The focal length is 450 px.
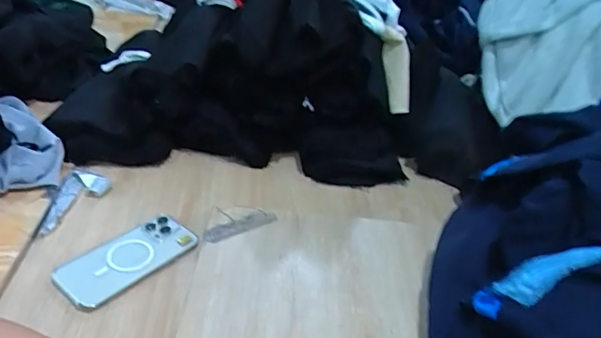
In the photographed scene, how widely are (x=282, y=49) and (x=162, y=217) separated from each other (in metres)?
0.295

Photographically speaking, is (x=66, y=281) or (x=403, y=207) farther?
(x=403, y=207)

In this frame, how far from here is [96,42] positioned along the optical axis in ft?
3.145

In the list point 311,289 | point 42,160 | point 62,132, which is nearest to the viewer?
point 311,289

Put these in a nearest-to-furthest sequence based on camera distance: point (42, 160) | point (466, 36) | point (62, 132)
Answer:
point (42, 160) → point (62, 132) → point (466, 36)

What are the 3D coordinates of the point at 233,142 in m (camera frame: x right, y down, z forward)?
(-0.115, -0.046, 0.765)

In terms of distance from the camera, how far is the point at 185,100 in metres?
0.702

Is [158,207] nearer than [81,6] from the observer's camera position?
Yes

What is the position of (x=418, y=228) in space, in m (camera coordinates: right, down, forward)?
(0.161, 0.080, 0.607)

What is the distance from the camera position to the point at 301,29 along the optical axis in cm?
62.3

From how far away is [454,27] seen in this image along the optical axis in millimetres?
1089

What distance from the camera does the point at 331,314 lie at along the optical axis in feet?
1.548

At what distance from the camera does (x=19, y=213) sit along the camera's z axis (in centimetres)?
59.2

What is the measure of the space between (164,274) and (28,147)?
1.002 feet

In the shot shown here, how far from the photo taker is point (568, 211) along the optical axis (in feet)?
1.203

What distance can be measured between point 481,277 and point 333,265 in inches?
6.86

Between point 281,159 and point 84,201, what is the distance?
322mm

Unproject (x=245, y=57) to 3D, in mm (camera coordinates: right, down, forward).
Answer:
(-81, -166, 665)

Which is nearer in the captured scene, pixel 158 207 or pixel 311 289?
pixel 311 289

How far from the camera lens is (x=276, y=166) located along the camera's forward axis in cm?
78.4

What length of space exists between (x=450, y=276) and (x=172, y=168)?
18.24 inches

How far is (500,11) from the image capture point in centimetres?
72.5

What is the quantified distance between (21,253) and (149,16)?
1035 millimetres
